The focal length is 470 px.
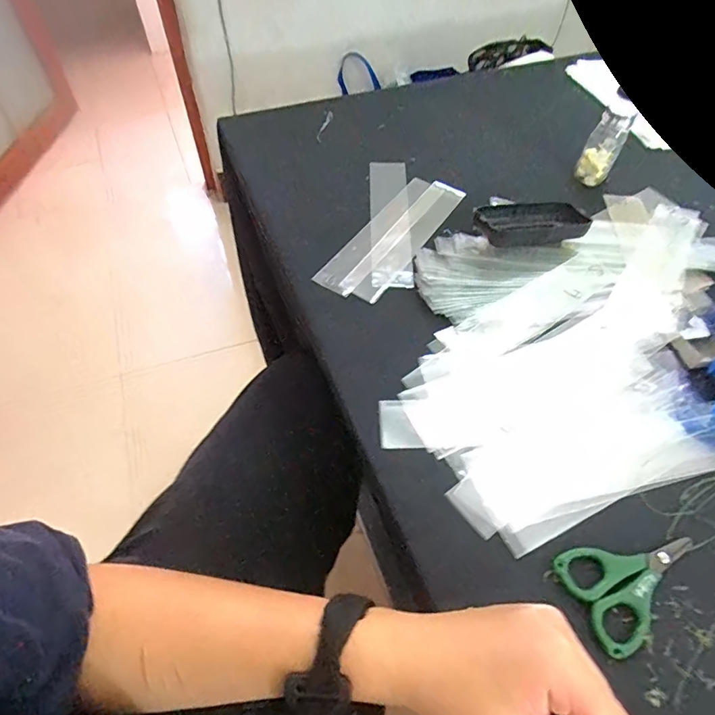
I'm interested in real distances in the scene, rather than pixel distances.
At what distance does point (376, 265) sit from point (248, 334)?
90.9 cm

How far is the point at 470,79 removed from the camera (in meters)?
0.629

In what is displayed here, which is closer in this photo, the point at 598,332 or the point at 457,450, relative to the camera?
the point at 457,450

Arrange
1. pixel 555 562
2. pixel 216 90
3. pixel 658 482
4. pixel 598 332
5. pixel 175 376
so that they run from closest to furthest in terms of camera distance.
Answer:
pixel 555 562, pixel 658 482, pixel 598 332, pixel 216 90, pixel 175 376

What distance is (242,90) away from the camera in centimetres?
119.3

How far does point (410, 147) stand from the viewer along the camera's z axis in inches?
25.32

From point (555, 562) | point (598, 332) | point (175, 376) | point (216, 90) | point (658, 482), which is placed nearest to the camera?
point (555, 562)

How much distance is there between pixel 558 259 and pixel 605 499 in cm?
22.0

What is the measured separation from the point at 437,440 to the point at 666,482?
6.55 inches

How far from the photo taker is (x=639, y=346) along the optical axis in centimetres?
39.7

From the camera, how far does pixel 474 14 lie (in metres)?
1.322

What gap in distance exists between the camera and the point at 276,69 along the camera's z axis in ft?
3.944

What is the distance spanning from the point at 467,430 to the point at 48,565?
10.95 inches

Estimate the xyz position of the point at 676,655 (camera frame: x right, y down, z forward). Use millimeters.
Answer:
(192, 179, 283)

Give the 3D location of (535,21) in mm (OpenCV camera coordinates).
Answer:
(522, -986, 1378)

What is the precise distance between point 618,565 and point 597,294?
230 millimetres

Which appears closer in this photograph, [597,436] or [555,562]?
[555,562]

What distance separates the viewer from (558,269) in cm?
43.5

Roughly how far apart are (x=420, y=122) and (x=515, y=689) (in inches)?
24.54

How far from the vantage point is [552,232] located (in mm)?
450

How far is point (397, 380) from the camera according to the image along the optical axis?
38.1 centimetres

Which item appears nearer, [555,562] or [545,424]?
[555,562]

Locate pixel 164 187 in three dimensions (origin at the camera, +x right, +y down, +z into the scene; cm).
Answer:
(-54.3, -47.9, 132.3)
